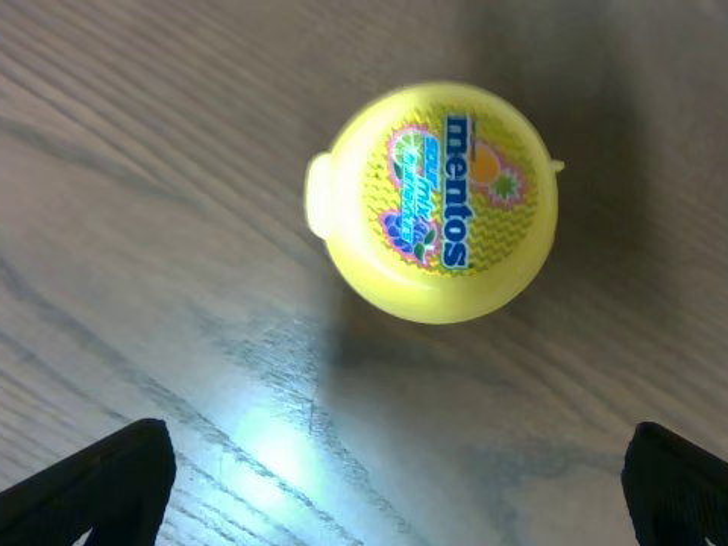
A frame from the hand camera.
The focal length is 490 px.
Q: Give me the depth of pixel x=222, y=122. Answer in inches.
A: It's 8.1 inches away.
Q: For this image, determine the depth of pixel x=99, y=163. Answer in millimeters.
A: About 206 millimeters.
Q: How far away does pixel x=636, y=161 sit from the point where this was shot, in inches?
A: It's about 7.7 inches away.
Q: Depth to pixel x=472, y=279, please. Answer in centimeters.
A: It's roughly 10.4 centimeters from the lens.
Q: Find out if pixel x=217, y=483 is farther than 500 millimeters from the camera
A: No
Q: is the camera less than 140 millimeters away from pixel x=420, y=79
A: No
